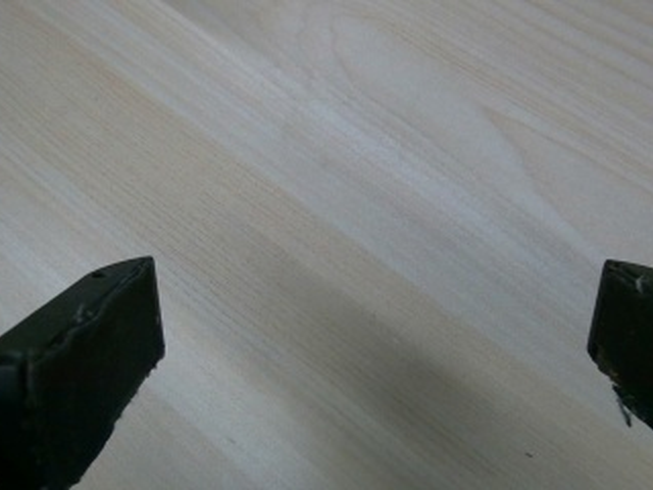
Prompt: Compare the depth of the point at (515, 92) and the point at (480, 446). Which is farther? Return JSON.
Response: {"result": "point at (515, 92)"}

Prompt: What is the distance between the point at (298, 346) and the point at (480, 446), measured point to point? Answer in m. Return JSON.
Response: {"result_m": 0.065}

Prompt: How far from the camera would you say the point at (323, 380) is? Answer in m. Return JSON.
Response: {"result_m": 0.146}

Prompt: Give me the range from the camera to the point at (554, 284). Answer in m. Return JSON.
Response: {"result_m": 0.147}

